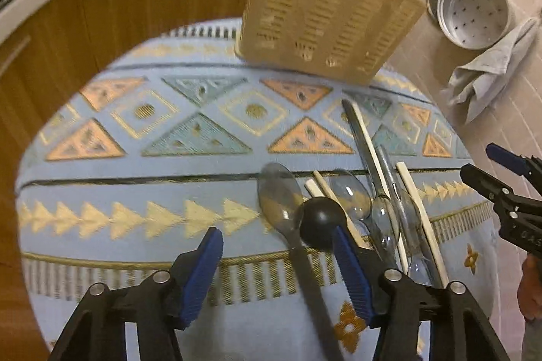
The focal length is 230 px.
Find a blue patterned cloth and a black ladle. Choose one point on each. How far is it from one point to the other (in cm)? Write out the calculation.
Blue patterned cloth: pixel (136, 187), depth ≈ 14.5 cm
Black ladle: pixel (322, 217), depth ≈ 16.0 cm
Difference in the image plane ≈ 13.5 cm
Depth difference = 16.0 − 14.5 = 1.5 cm
Straight-line distance = √(difference in the image plane² + depth difference²) = √(13.5² + 1.5²) = 13.6 cm
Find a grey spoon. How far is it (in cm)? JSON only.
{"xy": [280, 198], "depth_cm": 17.3}
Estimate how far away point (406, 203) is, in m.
0.21
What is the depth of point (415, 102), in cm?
32.0
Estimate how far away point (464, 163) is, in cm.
29.4
